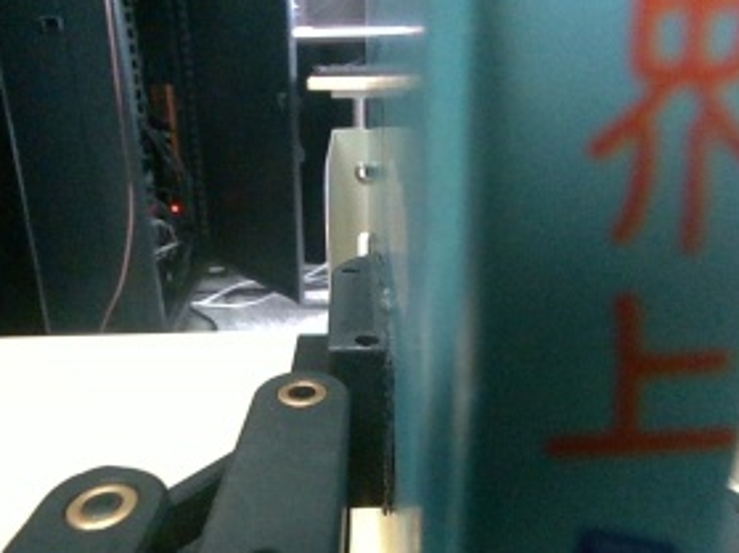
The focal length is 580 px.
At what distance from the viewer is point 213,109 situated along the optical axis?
1800mm

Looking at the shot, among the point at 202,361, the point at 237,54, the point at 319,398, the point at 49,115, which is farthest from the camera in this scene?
the point at 237,54

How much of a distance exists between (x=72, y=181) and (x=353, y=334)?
139.1 centimetres

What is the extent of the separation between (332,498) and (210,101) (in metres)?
1.901

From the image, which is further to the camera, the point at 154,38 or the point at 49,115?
the point at 154,38

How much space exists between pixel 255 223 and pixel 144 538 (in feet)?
5.820

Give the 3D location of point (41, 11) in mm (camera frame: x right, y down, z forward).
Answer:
(-685, -553, 1186)

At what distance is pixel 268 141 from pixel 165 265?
469mm

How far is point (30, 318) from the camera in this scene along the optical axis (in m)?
1.381

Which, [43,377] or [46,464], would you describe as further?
[43,377]

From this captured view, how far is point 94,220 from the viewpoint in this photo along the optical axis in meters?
1.328

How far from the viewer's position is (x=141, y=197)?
1.348 m

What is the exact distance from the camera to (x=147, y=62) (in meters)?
1.825

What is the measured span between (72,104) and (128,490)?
1.387 metres

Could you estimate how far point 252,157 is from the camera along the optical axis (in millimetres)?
1698

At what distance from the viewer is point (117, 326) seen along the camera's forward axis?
1414 mm

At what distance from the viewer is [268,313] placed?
1.860 metres

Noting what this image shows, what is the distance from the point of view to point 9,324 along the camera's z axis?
1376mm

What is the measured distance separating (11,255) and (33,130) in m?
0.298

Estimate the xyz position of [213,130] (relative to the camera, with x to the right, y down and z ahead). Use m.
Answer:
(-0.500, -0.466, 1.836)

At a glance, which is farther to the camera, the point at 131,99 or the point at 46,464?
the point at 131,99

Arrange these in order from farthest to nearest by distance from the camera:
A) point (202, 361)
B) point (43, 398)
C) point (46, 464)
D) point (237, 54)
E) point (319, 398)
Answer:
point (237, 54), point (202, 361), point (43, 398), point (46, 464), point (319, 398)

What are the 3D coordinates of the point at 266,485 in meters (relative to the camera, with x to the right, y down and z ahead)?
(-0.012, 0.024, 0.065)
